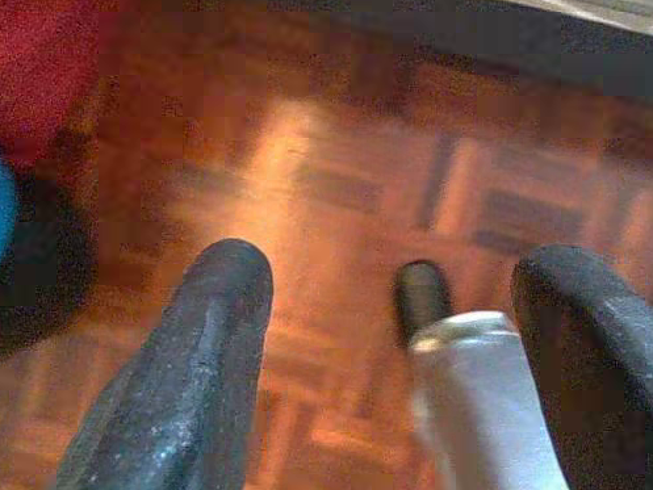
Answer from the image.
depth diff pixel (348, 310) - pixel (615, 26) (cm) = 26.1
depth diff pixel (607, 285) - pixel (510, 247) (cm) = -58.1
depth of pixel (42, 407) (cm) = 75.1
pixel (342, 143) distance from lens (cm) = 68.3
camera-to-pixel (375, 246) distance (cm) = 67.8
